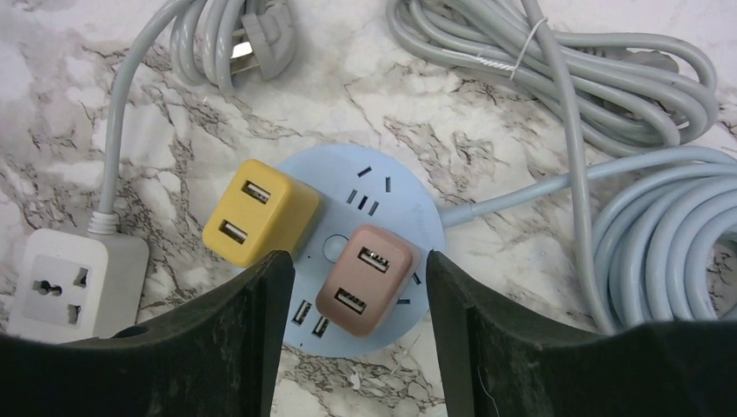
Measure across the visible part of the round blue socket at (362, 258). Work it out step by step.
Physical size: about 10.7 cm
Edges: (358, 145), (367, 353)
Apparent size = sqrt((367 - 358)^2 + (353 - 145)^2) = 208 px
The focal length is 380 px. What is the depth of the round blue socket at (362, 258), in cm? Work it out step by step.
Distance from the camera = focal length * physical size / apparent size = 380 * 10.7 / 208 = 19.5 cm
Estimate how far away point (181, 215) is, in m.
0.230
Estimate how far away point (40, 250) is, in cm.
19.8
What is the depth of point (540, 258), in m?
0.211
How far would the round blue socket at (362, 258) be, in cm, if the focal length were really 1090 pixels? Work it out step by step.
Distance from the camera = focal length * physical size / apparent size = 1090 * 10.7 / 208 = 56.1 cm
